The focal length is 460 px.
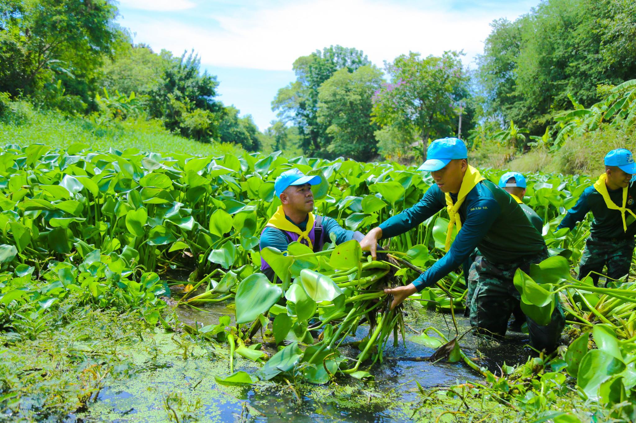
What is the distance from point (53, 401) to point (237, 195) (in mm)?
2868

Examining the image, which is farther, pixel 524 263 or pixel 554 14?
pixel 554 14

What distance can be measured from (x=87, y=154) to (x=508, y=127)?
96.8 ft

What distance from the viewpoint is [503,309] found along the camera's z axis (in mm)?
3127

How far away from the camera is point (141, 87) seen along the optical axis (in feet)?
143

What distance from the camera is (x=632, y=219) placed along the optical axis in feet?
13.2

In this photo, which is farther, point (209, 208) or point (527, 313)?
point (209, 208)

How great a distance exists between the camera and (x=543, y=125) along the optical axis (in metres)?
27.4

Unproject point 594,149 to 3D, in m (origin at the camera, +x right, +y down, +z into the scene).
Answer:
(8.70, -1.94, 14.61)

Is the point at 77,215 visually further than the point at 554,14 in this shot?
No

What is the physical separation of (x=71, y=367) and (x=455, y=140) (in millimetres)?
2242

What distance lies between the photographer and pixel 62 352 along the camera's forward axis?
2.29m

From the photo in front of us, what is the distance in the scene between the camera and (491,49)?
34.7m

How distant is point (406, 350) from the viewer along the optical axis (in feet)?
9.41

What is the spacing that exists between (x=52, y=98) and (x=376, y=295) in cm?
2631

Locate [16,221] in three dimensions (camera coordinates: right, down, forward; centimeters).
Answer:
(-225, 8, 346)

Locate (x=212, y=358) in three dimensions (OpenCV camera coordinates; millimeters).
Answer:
(-584, 814, 2566)

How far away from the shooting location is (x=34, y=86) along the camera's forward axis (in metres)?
23.5

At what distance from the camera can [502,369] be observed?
2.34 meters

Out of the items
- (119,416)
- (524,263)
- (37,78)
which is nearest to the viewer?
(119,416)

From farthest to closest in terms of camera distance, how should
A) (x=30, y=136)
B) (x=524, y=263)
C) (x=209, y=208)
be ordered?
(x=30, y=136) → (x=209, y=208) → (x=524, y=263)

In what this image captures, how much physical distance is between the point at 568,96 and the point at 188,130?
23.9 meters

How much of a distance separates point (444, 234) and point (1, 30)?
25.1 meters
